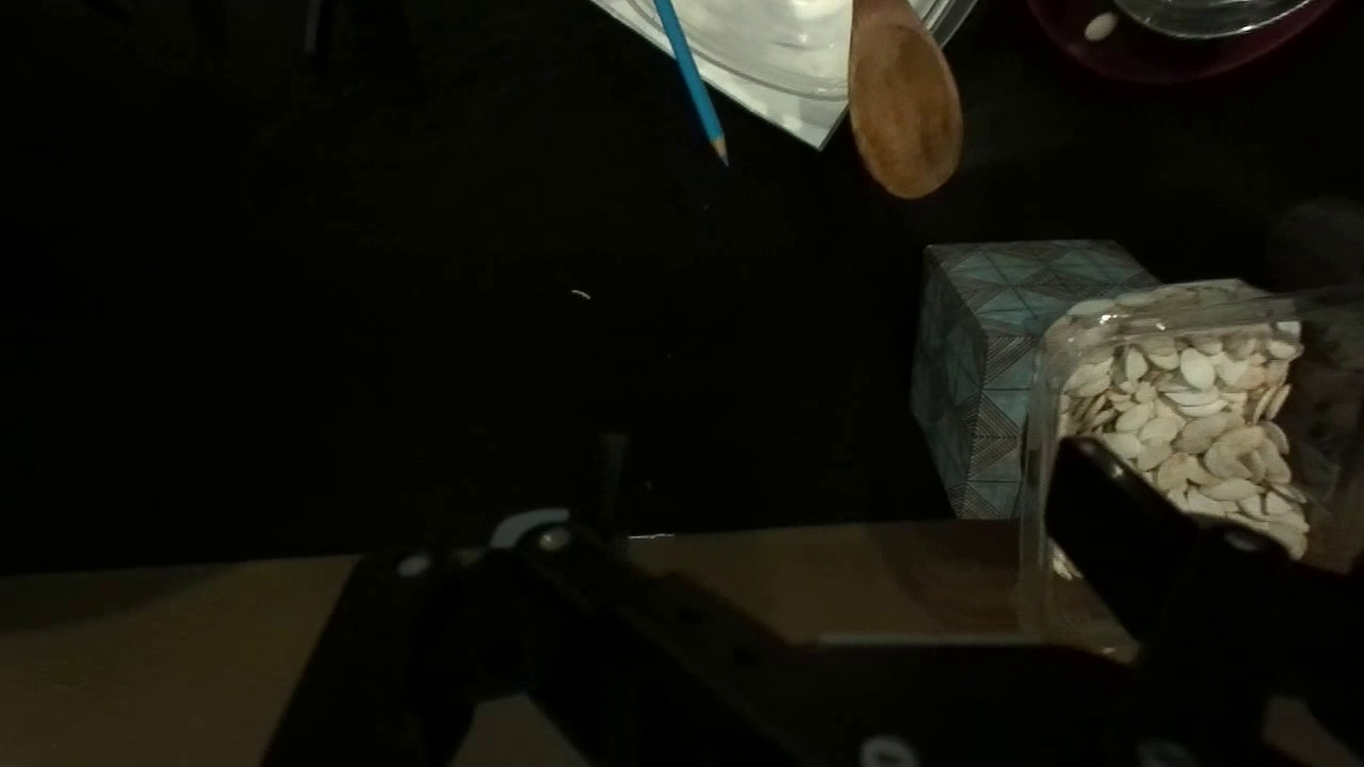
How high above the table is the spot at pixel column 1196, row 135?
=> 0.0 cm
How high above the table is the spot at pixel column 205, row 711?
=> 12.4 cm
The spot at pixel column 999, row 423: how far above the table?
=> 12.6 cm
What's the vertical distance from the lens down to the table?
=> 46.7 cm
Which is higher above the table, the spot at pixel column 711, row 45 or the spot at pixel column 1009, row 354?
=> the spot at pixel column 1009, row 354
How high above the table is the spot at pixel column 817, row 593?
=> 5.7 cm
